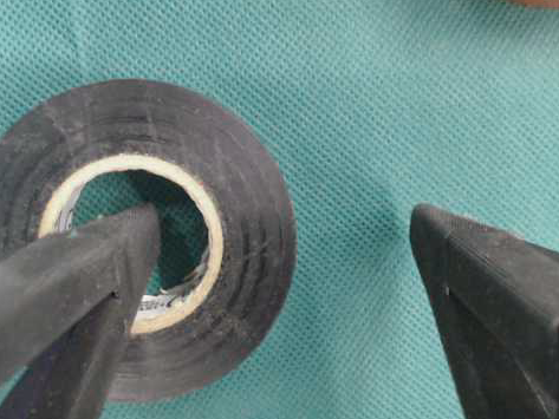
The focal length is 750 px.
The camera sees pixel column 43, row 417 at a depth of 5 in.
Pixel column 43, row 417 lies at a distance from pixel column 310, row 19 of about 4 in.
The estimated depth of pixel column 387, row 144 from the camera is 7 in.
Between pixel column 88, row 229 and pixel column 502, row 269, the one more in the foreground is pixel column 502, row 269.
